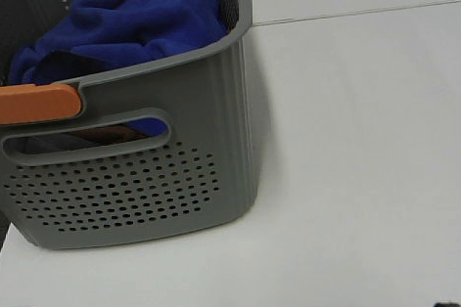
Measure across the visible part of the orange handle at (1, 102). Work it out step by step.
Real size ≈ 2.5 cm
Endpoints: (1, 86), (3, 124)
Size in pixels = √((3 − 1)² + (124 − 86)²) = 38 px
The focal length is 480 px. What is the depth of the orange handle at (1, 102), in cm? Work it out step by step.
Distance = focal length × real size / size in pixels = 480 × 2.5 / 38 = 31.6 cm
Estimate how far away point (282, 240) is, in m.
0.445
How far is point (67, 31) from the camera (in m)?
0.544
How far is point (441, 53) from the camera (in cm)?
59.9
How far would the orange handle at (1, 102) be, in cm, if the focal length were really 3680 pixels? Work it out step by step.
Distance = focal length × real size / size in pixels = 3680 × 2.5 / 38 = 242.1 cm
